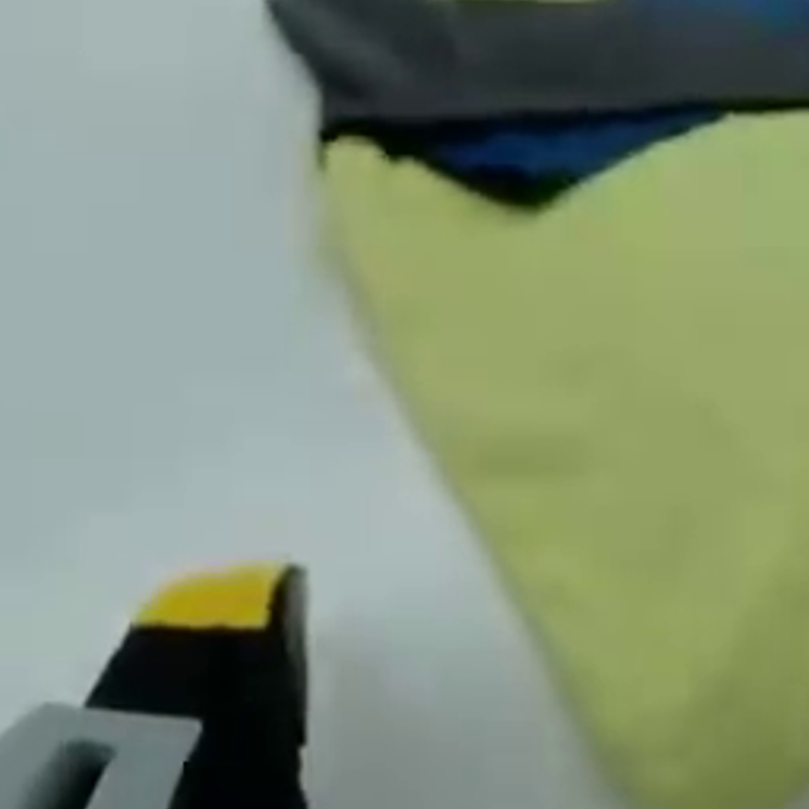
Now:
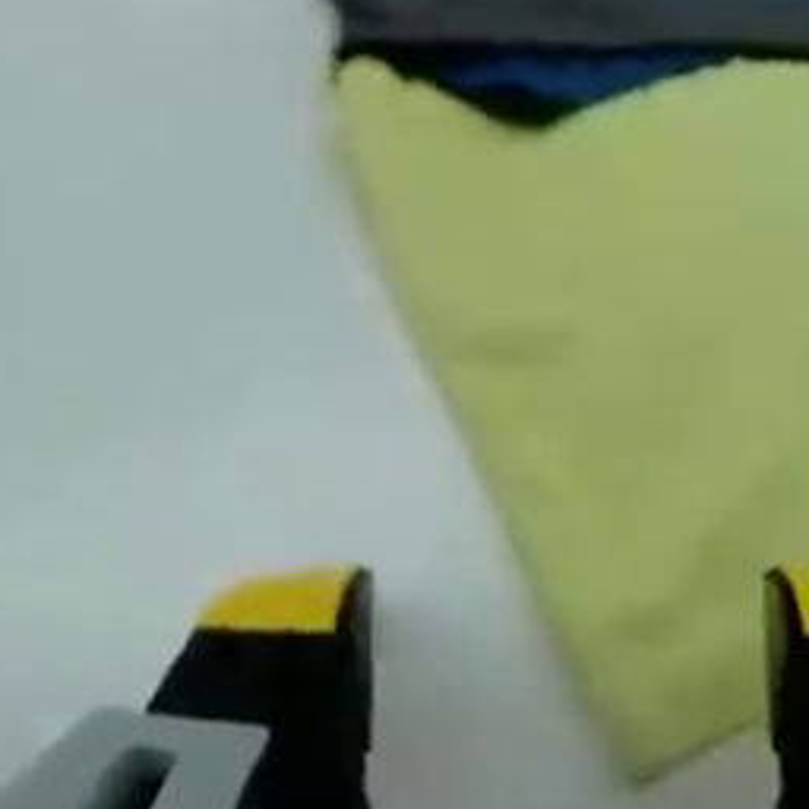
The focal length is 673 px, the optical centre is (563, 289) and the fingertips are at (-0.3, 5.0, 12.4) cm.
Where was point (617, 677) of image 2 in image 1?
[656, 771]
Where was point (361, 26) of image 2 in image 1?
[344, 102]
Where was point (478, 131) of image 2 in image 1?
[473, 212]
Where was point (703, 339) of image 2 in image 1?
[716, 423]
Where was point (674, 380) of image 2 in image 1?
[690, 469]
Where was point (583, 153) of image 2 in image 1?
[581, 227]
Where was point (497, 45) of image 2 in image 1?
[488, 120]
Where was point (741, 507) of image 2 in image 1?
[765, 591]
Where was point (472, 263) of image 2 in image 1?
[478, 362]
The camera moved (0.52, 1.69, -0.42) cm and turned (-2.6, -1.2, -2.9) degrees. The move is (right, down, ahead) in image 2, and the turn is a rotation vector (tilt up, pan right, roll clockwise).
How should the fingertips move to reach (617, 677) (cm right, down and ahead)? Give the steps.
Same point in image 1: (656, 771)
Lens distortion: too large to triangulate
Depth by eye ≈ 12.1 cm
Right of the camera ≈ 1.1 cm
Down from the camera ≈ 7.9 cm
Offset = (right, down, depth) - fingertips = (1.1, 7.9, 12.1) - (-0.3, 5.0, 12.4) = (1.4, 2.9, -0.3) cm
Between the fingers? no
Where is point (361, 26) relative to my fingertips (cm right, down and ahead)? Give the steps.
Same point in image 1: (344, 102)
Lens distortion: too large to triangulate
Depth by eye ≈ 24.4 cm
Right of the camera ≈ -8.0 cm
Down from the camera ≈ -10.4 cm
Offset = (right, down, depth) - fingertips = (-8.0, -10.4, 24.4) - (-0.3, 5.0, 12.4) = (-7.7, -15.4, 12.0) cm
Between the fingers? no
